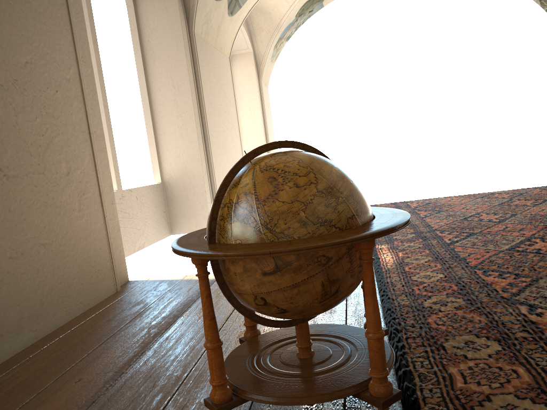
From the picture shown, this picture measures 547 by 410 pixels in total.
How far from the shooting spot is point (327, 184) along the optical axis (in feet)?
7.39

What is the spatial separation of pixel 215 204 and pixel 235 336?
179cm

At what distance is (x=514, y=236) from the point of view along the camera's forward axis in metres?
5.80

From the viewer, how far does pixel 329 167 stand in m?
2.36

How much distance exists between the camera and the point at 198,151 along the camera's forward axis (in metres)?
9.82

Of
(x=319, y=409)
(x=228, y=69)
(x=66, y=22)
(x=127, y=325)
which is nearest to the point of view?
(x=319, y=409)

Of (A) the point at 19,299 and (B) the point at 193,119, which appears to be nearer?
(A) the point at 19,299

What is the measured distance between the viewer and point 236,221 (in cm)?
223

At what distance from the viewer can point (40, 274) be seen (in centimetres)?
442

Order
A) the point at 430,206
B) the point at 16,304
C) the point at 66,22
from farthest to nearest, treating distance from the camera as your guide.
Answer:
the point at 430,206 > the point at 66,22 > the point at 16,304

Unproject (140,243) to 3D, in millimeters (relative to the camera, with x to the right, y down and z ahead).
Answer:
(-2441, 528, 8711)

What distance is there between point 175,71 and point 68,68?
4.63 m

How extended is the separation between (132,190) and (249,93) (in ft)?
32.0

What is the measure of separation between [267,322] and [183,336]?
1.63 metres

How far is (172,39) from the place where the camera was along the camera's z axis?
9585 millimetres

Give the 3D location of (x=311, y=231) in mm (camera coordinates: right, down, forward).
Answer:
(171, 77, 2148)

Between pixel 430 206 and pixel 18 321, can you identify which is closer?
pixel 18 321

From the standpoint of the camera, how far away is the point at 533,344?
2.91 m

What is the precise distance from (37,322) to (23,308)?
0.22m

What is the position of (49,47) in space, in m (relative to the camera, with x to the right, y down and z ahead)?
(-2.33, -1.74, 4.93)

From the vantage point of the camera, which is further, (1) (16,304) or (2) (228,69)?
(2) (228,69)

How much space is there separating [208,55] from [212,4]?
1093mm

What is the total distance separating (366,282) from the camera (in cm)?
215
